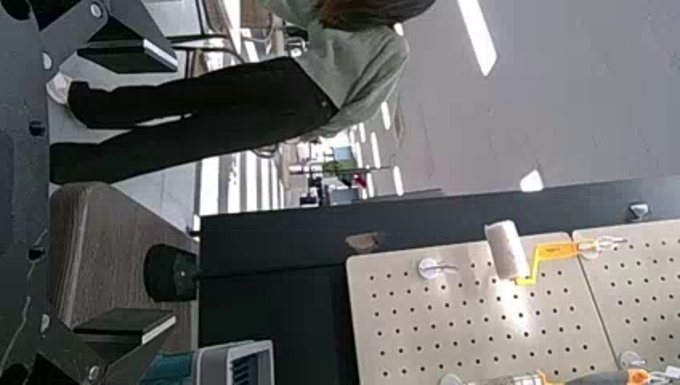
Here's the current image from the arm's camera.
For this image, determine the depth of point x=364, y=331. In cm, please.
around 54.5 centimeters
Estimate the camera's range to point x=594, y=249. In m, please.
around 0.575 meters
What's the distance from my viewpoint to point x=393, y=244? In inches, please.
around 24.3 inches
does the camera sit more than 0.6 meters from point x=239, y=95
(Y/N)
Y
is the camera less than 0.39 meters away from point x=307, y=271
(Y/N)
N
